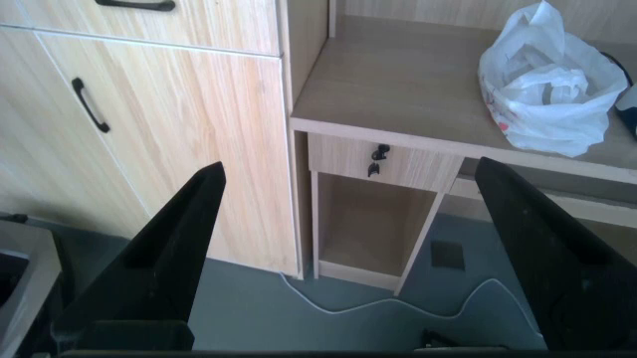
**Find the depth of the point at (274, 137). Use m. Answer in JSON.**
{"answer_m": 0.632}

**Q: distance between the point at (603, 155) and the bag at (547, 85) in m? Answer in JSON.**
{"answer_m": 0.161}

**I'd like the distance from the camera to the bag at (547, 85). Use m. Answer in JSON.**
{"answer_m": 0.513}

